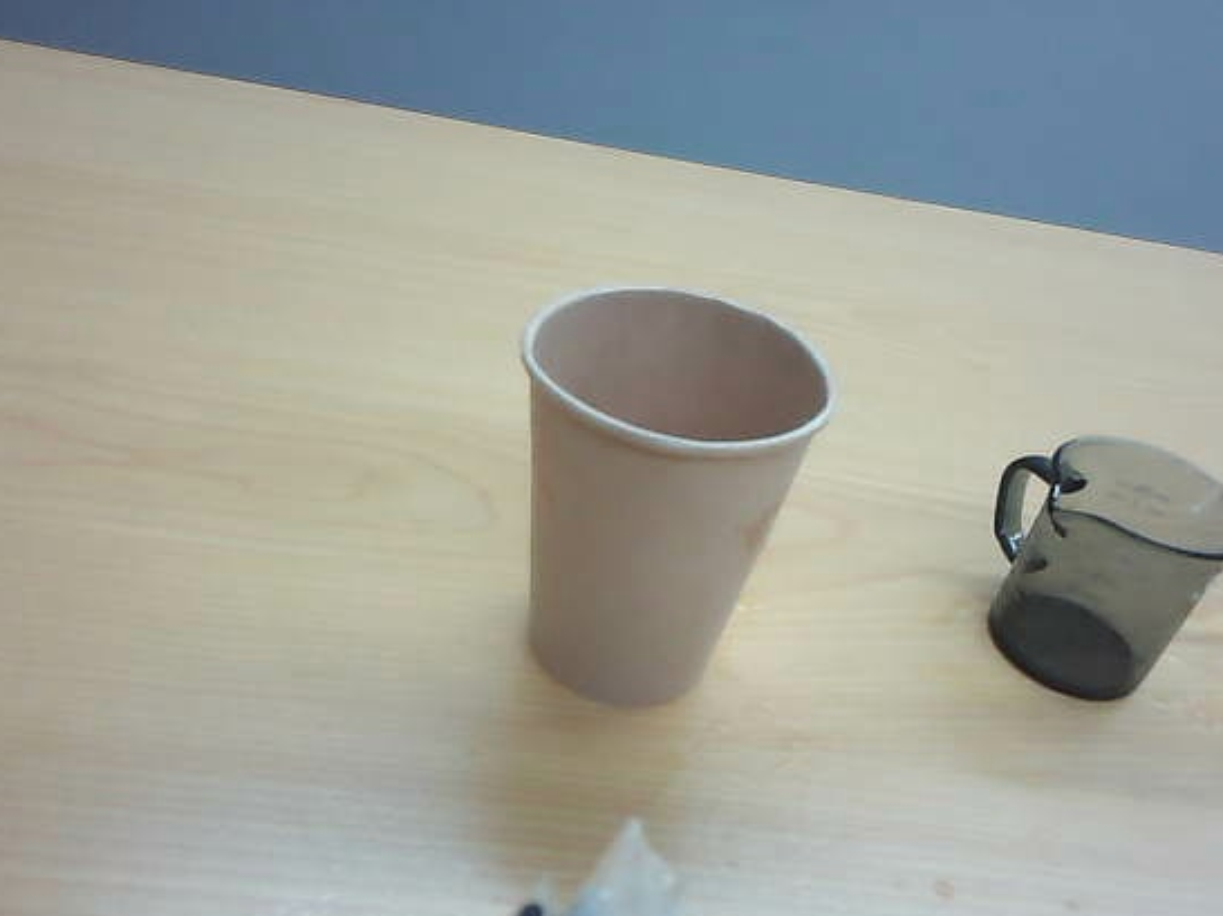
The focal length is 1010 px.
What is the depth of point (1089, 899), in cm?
25.2
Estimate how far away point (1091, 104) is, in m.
0.64
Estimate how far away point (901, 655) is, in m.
0.31
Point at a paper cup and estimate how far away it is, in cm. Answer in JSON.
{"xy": [679, 404], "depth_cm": 27.7}
